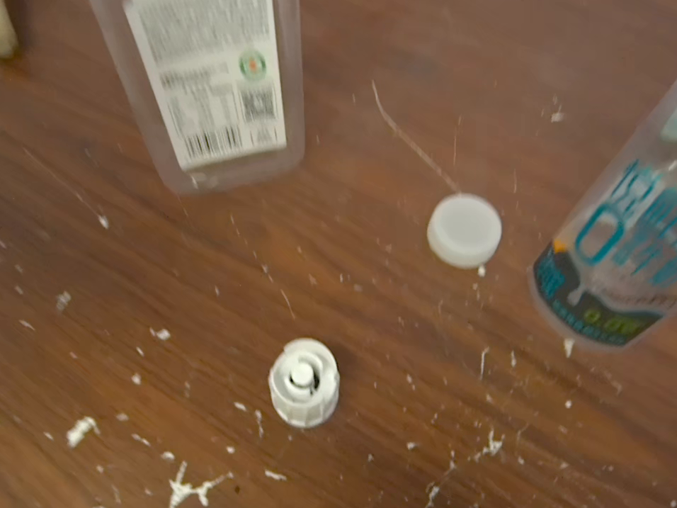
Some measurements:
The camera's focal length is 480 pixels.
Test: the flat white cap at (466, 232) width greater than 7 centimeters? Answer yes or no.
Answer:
No.
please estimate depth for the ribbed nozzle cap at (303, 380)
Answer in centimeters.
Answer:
The camera is 22.5 centimeters from the ribbed nozzle cap at (303, 380).
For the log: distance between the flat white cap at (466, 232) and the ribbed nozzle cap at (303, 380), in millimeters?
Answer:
Looks like 136 millimeters.
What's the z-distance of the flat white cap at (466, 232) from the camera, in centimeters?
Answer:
The camera is 28.5 centimeters from the flat white cap at (466, 232).
